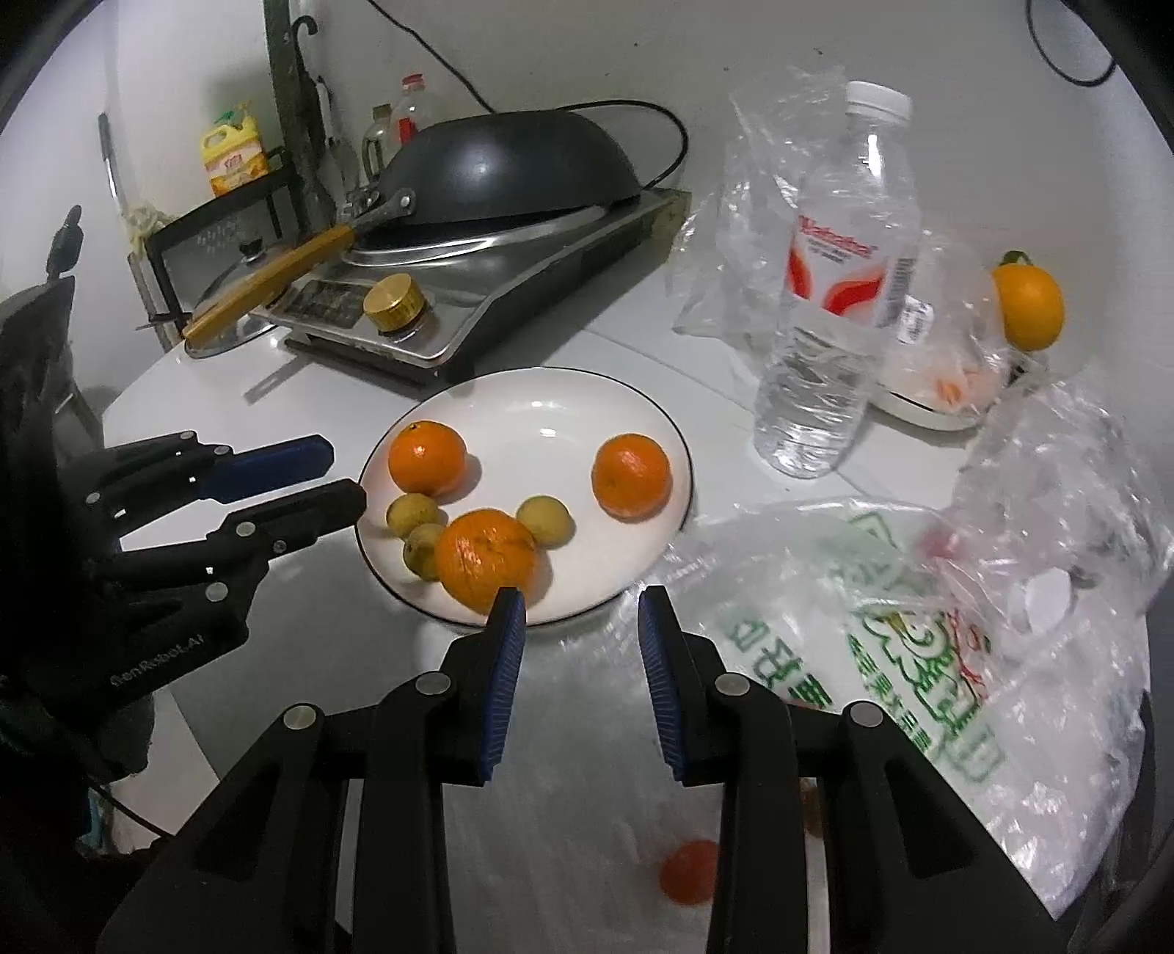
The orange at pixel [629, 475] has a depth from the camera of eight inches.
Measured from the camera, the brownish-yellow round fruit at pixel [544, 514] is eight inches away.
The actual distance between the orange at pixel [629, 475] and the round white plate at pixel [536, 428] is close to four inches.
The camera is separated from the round white plate at pixel [536, 428] by eleven inches.
